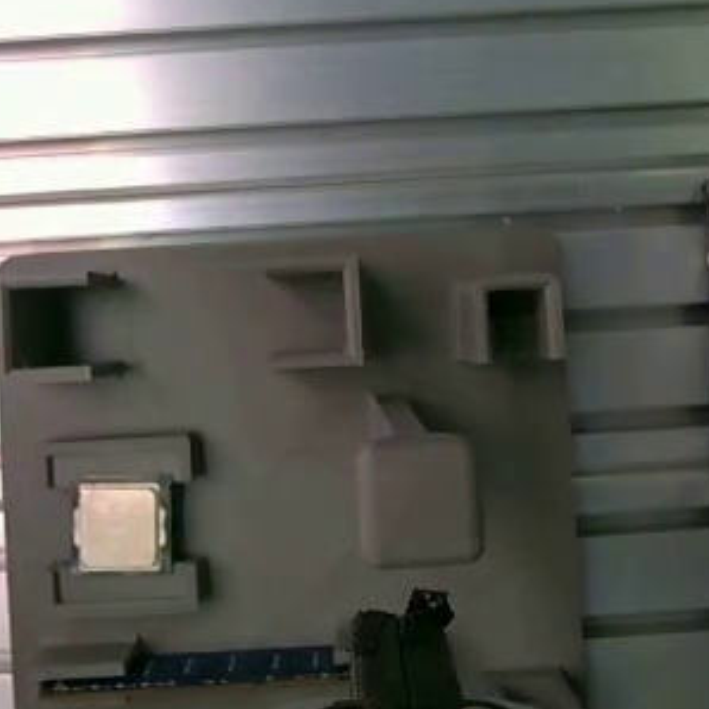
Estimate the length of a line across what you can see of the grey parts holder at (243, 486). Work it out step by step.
True size ≈ 21.7 cm
Edge pixels: (6, 516), (569, 484)
Size in pixels = √((569 - 6)² + (516 - 484)²) = 564 px
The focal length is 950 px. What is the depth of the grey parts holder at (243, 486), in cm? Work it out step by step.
Depth = focal length · true size / size in pixels = 950 · 21.7 / 564 = 36.6 cm
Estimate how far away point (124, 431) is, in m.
0.364
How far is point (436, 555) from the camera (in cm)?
22.3
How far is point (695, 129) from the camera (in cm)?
37.3
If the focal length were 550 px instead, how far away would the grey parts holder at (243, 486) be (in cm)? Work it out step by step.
Depth = focal length · true size / size in pixels = 550 · 21.7 / 564 = 21.2 cm
